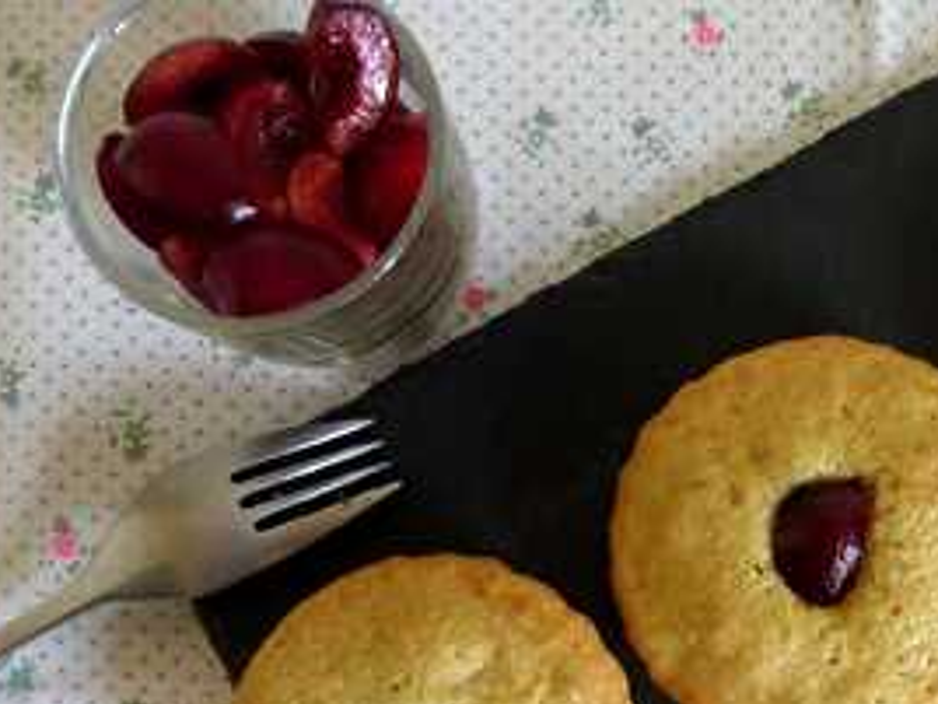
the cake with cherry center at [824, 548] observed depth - 44 centimeters.
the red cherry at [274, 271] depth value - 43 centimeters.
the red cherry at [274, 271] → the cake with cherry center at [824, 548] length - 10 centimeters.
